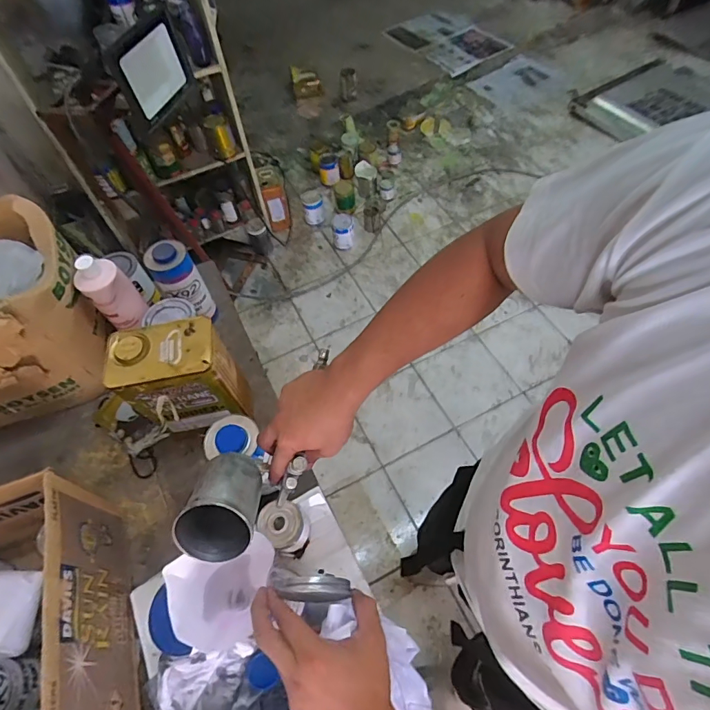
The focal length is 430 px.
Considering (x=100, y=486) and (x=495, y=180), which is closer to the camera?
(x=100, y=486)

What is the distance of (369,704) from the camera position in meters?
0.37

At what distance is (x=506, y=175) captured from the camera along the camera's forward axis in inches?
97.13

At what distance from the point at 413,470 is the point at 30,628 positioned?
3.508 ft

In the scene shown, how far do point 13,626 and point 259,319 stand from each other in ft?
4.52

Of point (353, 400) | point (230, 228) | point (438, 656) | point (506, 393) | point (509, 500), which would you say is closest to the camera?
point (509, 500)

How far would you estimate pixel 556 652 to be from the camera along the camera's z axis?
1.046 feet

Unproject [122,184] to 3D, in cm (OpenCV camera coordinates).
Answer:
(-81.7, -59.9, 150.4)

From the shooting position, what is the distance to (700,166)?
0.749 feet

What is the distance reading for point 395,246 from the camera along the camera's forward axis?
2141mm

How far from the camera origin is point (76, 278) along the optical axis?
2.590 ft

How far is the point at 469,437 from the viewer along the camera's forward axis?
60.34 inches

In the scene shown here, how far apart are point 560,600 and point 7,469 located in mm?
1010

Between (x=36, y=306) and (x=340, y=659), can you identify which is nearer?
(x=340, y=659)

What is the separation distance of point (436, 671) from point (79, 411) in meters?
1.13

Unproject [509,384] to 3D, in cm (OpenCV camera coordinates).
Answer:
(60.8, 11.6, 169.0)

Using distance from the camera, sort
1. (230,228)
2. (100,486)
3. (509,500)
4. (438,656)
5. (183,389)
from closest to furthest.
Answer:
(509,500), (183,389), (100,486), (438,656), (230,228)

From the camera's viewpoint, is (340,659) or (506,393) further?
(506,393)

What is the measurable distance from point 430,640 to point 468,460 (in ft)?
1.77

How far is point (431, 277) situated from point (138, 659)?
2.389 ft

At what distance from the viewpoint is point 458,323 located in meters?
0.46

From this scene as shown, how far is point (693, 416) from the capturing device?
0.729 ft

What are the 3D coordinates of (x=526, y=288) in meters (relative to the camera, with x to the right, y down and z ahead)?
(0.158, -0.061, 0.394)
